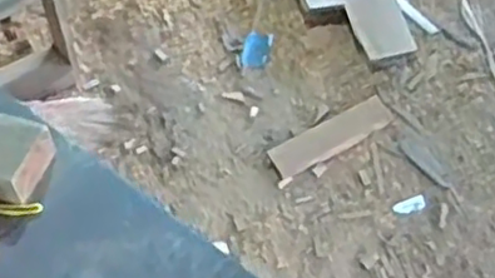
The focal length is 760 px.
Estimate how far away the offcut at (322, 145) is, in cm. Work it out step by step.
Edges: (274, 170), (387, 108)
Actual size ≈ 28.2 cm
Apparent size = sqrt((387 - 274)^2 + (170 - 108)^2) = 129 px
Depth = focal length * actual size / apparent size = 760 * 28.2 / 129 = 166.1 cm
